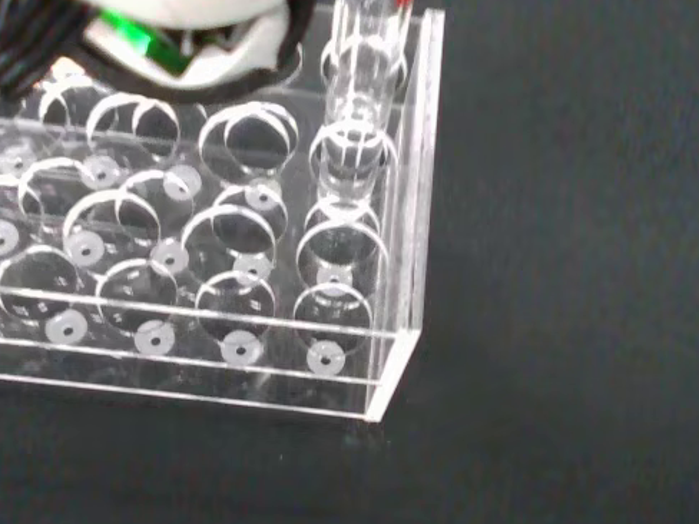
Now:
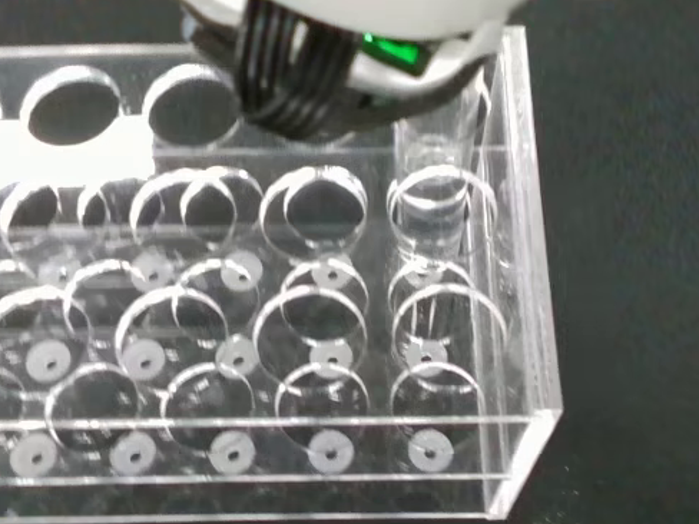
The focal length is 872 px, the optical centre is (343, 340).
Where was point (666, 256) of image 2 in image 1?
[504, 213]
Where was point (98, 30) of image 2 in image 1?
out of view
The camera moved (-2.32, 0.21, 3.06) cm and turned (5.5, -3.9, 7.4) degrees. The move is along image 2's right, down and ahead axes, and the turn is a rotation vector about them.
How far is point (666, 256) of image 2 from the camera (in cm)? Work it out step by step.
Match in image 1: (504, 213)
Lens distortion: small
Without the rotation = (504, 213) rotated by (-5.5, 3.9, -7.4) degrees = (552, 273)
Disparity in x = 552 − 666 = -114 px
Pixels from centre = 552 − 343 = 209 px
Depth = (focal length × move right − pixels from centre × move ahead) / disparity = (872 × (-2.32) − 209 × 3.06) / (-114) = (-2023.04 − 639.54) / (-114) = -2662.58 / (-114) = 23.4 cm
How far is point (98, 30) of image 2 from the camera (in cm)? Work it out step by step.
Match in image 1: out of view, so can't triangulate
Depth by eye ≈ 27.5 cm
